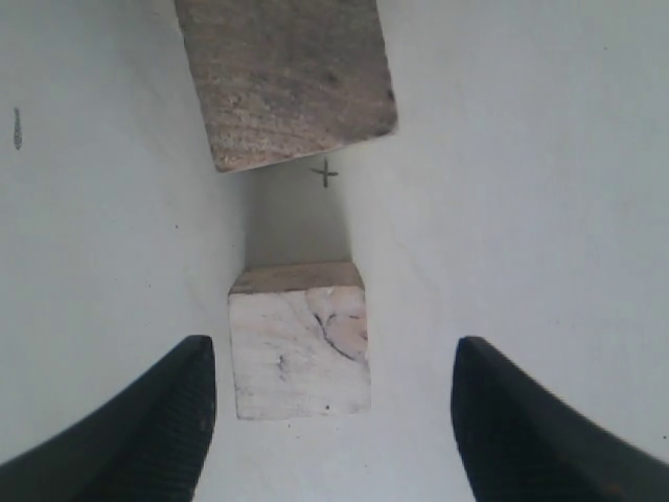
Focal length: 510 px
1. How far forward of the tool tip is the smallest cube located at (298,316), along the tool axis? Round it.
1 in.
